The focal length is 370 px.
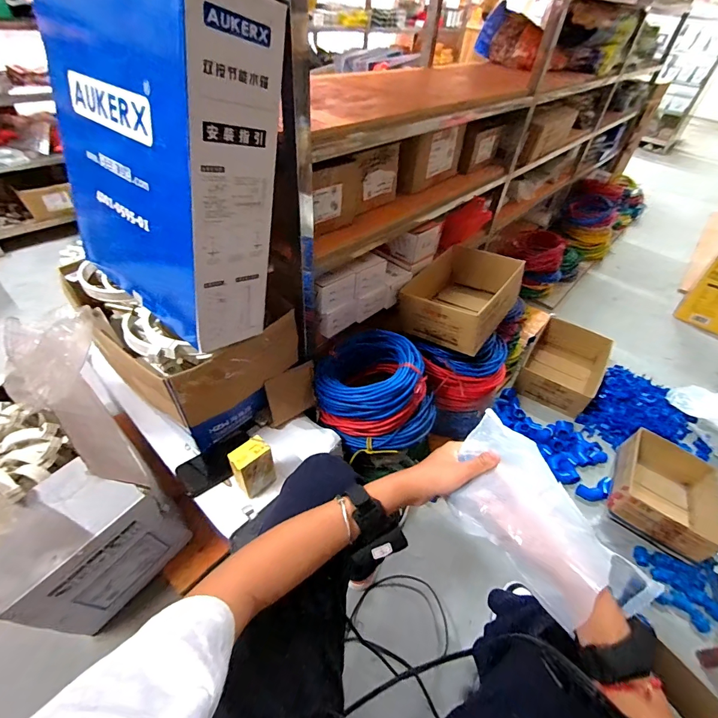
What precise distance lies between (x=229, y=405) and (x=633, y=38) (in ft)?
6.483

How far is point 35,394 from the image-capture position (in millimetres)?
657

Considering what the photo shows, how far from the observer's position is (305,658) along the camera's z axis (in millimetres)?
459

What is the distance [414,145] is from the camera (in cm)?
87.9

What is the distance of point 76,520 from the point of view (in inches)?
23.69

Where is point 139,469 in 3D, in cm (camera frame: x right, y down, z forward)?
(-39.8, 20.0, 67.8)

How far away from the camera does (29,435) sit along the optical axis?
648mm

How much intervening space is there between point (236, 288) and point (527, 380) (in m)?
1.005

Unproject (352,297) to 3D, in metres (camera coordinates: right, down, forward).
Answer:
(-0.015, -0.139, 0.846)

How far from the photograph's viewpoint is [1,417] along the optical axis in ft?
2.200

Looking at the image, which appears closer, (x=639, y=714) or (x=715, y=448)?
(x=639, y=714)

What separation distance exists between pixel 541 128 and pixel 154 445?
136.1 centimetres

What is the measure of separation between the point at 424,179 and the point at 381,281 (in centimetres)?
31.9

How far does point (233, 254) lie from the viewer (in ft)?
1.858

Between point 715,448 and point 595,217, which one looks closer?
point 715,448

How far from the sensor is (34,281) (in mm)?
1513

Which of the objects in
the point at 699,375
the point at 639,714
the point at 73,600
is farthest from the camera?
the point at 699,375

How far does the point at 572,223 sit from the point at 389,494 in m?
2.030

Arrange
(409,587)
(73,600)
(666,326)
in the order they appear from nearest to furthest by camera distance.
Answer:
(73,600), (409,587), (666,326)

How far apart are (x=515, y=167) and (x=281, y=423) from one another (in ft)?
3.564

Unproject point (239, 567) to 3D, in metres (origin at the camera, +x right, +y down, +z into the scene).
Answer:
(-0.122, 0.213, 0.380)

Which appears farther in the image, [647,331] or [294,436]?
[647,331]

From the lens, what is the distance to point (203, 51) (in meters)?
0.407
